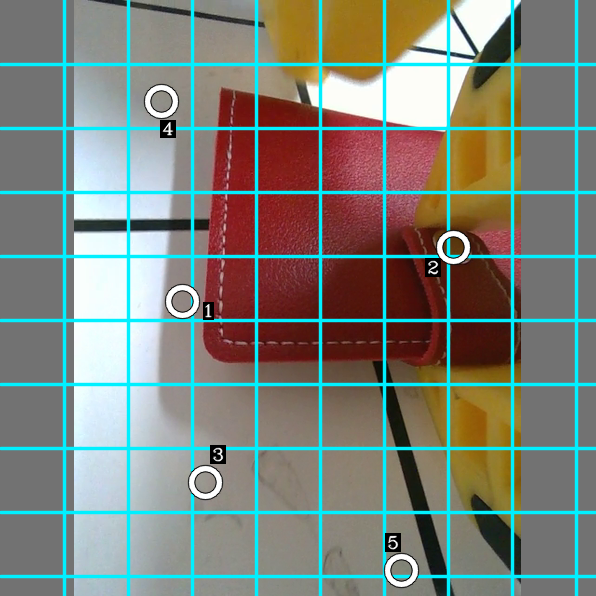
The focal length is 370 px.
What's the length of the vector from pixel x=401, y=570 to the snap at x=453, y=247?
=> 0.068 m
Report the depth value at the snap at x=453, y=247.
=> 0.081 m
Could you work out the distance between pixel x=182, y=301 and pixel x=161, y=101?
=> 0.070 m
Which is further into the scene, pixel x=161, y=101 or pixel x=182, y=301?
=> Pixel x=161, y=101
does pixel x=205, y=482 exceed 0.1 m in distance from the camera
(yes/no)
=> No
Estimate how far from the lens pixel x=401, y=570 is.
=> 0.074 m
